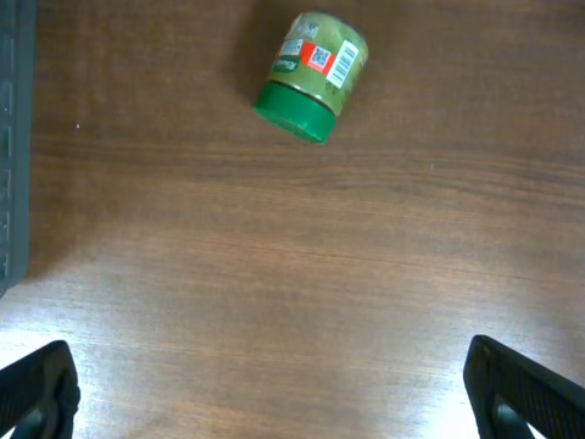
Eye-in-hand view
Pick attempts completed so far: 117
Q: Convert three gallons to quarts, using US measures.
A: 12 quarts
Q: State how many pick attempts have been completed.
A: 117 pick attempts have been completed.
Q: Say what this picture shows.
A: A small green jar with a green lid lies on a brown wooden surface, with dark gripper fingers at the bottom corners and the edge of a grey object on the left.
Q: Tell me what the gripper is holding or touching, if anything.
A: The gripper isn't holding or touching anything.
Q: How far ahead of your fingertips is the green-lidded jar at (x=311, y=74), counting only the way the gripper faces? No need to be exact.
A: Estimated 24 cm.
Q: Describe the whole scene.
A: The camera looks down at a brown wood-grain surface that is mostly empty, with bright reflections near the bottom. A small labelled container lies on its side near the top, and part of a grey object runs along the left edge. Two black gripper fingers reach in from the lower corners.
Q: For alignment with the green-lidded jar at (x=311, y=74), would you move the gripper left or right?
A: Going by the photo, right.
